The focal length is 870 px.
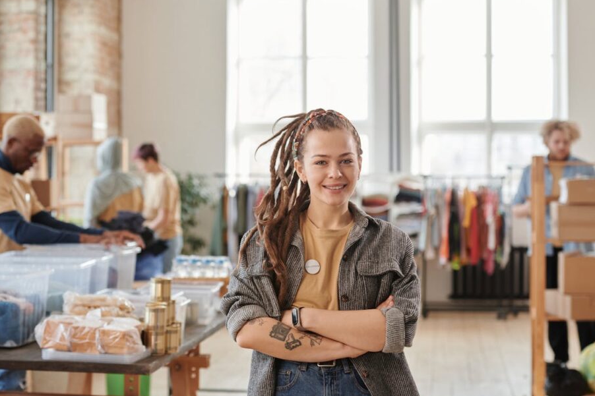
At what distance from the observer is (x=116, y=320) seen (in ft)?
9.28

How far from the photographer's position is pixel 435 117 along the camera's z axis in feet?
30.2

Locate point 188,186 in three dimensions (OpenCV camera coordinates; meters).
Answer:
(-1.05, -0.11, 8.39)

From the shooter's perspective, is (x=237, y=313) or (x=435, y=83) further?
(x=435, y=83)

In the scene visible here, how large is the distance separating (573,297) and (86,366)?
9.91 ft

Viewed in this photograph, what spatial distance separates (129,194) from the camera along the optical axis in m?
6.10

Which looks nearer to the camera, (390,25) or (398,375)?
(398,375)

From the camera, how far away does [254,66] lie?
9.31 metres

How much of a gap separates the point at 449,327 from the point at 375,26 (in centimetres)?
316

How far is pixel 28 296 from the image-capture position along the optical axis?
118 inches

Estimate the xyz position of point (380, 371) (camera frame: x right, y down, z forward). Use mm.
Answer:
(192, 400, 2000)

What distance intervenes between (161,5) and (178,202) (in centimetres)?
306

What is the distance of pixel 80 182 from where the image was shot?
8.26 m

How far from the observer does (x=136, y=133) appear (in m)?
9.04

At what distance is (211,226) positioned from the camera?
899 centimetres

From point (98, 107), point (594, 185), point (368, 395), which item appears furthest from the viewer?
point (98, 107)

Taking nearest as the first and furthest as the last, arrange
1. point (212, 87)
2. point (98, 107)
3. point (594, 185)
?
point (594, 185) → point (98, 107) → point (212, 87)

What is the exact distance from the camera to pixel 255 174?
796 cm

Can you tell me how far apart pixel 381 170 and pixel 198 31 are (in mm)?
2376

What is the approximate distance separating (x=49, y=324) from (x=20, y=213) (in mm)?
1406

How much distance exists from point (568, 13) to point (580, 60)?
483 millimetres

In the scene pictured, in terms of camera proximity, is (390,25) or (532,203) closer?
(532,203)

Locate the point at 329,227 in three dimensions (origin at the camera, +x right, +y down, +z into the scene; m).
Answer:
(0.08, 0.07, 2.08)
